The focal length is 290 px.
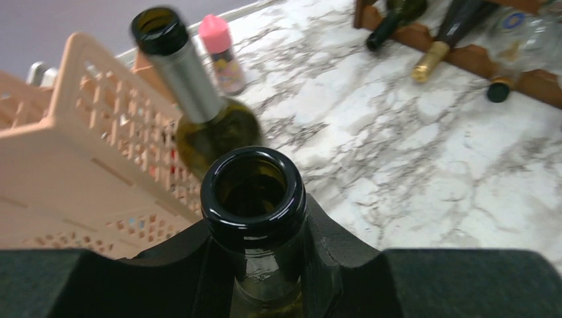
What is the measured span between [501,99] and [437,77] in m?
0.109

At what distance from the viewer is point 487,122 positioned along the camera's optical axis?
16.56 inches

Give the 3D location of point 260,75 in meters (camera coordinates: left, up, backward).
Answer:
(0.041, 0.157, -0.515)

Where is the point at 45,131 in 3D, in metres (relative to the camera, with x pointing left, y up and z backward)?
(0.122, 0.016, -0.145)

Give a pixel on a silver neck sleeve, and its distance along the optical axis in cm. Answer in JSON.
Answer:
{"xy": [199, 99], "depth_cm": 18.2}

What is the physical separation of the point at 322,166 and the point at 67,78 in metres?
0.317

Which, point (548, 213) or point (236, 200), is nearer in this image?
point (236, 200)

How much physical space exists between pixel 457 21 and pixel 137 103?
479mm

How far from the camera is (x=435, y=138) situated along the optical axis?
419 mm

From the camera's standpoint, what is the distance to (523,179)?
1.233 ft

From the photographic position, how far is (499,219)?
1.170 ft

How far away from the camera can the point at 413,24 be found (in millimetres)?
479

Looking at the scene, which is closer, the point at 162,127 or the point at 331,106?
the point at 162,127

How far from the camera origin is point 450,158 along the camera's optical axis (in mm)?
401

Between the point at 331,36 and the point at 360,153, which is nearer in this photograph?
the point at 360,153

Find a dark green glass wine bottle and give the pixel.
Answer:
(254,199)

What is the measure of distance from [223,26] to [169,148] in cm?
22.0

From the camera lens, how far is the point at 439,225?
36.1 cm

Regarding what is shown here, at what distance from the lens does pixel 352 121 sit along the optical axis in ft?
1.468
